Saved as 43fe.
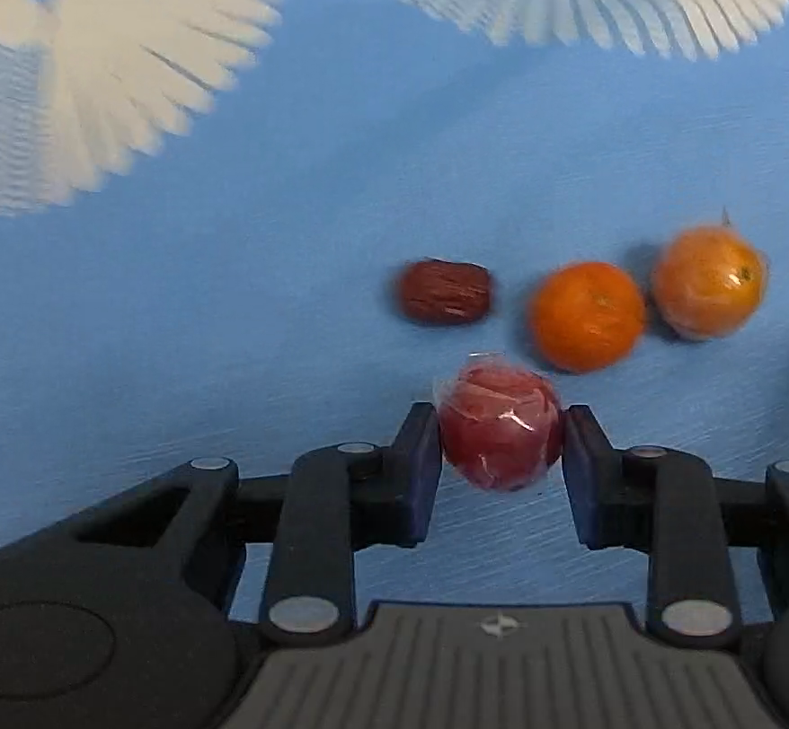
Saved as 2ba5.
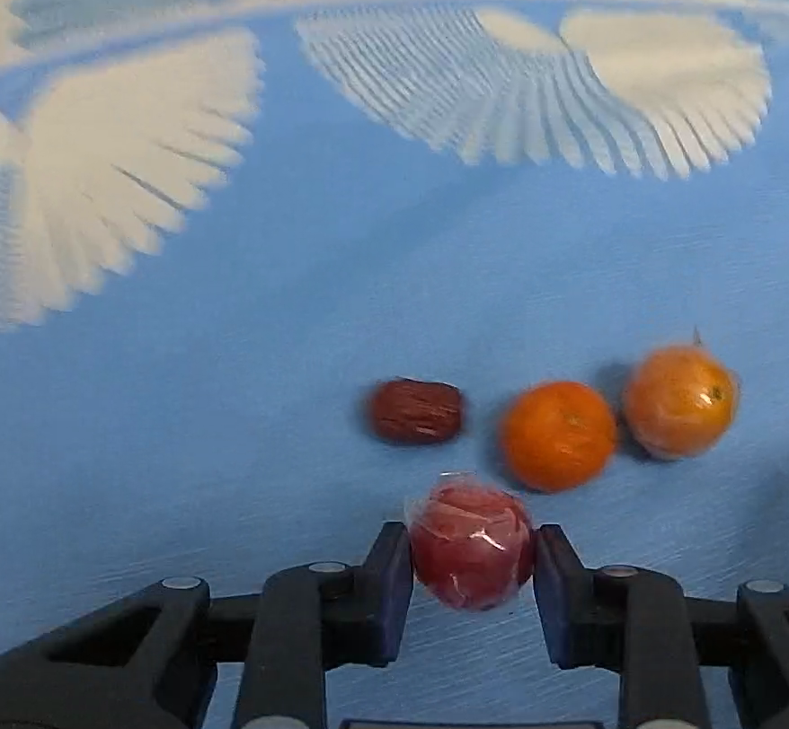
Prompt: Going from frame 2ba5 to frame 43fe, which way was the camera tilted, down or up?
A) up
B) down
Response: B

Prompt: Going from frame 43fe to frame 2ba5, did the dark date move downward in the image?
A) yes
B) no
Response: A

